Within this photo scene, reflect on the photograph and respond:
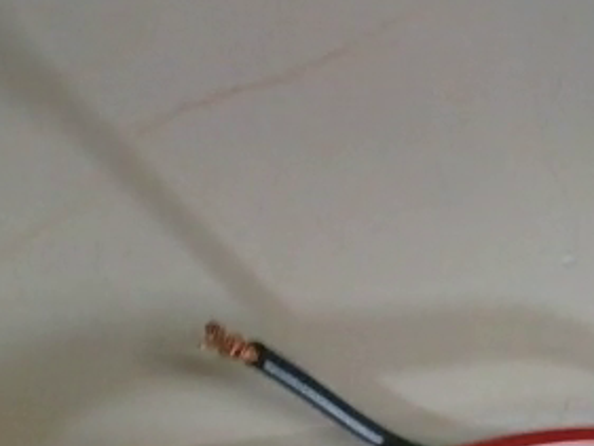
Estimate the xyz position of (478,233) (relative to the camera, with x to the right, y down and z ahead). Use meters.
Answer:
(0.027, 0.002, 0.124)

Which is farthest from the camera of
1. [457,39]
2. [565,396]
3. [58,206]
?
[565,396]

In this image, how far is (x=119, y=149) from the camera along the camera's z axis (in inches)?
3.82

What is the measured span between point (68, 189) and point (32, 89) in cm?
1.2

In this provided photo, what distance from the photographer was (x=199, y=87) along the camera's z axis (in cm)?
10.0

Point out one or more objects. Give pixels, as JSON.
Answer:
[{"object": "thin black wire", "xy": [345, 411]}]

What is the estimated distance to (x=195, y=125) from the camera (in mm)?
101

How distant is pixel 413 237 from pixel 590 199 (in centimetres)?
3.3

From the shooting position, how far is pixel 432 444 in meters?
0.129

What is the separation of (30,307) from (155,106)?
28 millimetres

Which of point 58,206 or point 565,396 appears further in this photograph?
point 565,396

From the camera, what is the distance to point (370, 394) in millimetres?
122

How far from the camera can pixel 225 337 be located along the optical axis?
0.353ft

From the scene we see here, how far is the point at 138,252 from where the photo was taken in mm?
101

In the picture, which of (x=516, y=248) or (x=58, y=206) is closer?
(x=58, y=206)

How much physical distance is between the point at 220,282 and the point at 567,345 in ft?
0.208

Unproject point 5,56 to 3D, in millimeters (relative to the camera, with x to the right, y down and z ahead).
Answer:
(-32, -18, 89)

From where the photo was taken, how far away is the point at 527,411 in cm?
13.7
